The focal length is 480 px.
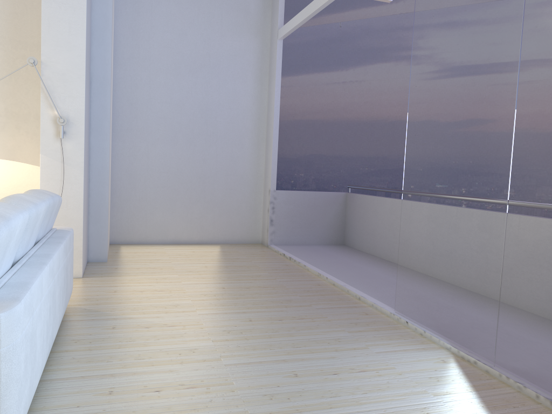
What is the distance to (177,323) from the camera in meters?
3.17

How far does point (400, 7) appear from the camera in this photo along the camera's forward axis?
9190 mm

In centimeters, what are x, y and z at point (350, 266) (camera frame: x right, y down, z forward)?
(81, 65, 520)

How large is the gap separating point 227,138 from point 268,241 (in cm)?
150

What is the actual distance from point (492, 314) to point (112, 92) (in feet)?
16.7

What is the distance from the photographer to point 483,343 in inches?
105

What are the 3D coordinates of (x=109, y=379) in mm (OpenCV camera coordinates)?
(-804, 830, 2303)

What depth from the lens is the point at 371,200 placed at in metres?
6.08

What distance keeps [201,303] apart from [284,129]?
699cm

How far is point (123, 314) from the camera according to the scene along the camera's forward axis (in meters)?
3.30

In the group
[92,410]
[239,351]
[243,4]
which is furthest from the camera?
[243,4]

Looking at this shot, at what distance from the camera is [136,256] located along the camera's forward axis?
540cm

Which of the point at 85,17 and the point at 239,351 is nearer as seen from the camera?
the point at 239,351

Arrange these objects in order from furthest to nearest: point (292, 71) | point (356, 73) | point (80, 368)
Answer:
point (292, 71) → point (356, 73) → point (80, 368)

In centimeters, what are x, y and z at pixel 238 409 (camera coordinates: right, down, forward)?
(-16, 88, 207)

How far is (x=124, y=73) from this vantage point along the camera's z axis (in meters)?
6.01

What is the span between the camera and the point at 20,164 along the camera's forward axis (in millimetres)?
4680

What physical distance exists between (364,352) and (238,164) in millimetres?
4160

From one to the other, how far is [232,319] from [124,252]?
274 centimetres

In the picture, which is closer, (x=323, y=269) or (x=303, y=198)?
(x=323, y=269)

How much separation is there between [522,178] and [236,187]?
4.52m

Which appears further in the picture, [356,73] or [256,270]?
[356,73]

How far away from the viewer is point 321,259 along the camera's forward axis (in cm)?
558
